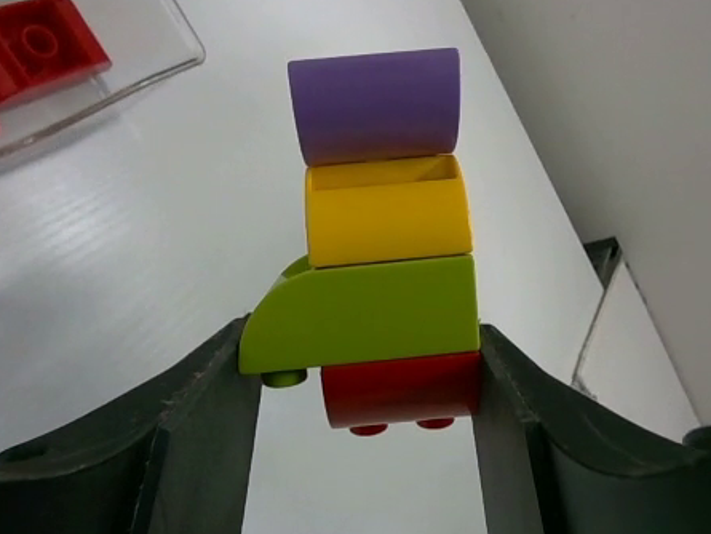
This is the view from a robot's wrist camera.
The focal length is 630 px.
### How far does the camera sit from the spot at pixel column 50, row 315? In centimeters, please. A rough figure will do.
26 centimetres

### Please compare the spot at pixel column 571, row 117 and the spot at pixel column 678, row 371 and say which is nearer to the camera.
the spot at pixel column 571, row 117

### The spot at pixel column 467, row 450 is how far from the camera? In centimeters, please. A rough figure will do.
43 centimetres

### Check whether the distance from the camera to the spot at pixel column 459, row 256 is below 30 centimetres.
yes

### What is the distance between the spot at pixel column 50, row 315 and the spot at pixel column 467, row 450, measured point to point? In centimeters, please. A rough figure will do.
28 centimetres

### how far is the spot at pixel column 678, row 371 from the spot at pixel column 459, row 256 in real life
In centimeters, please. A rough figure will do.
74 centimetres

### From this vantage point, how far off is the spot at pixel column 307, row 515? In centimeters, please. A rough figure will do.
33 centimetres

